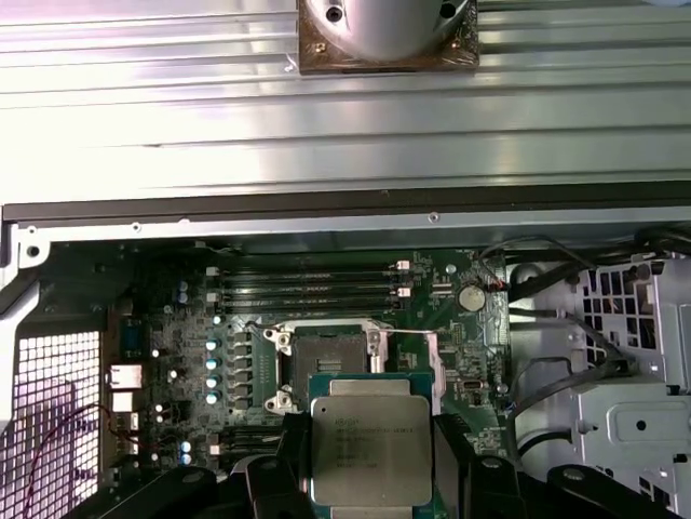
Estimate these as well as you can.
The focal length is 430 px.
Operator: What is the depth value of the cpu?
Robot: 14.9 centimetres
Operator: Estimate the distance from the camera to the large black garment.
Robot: The camera can't see the large black garment from here.
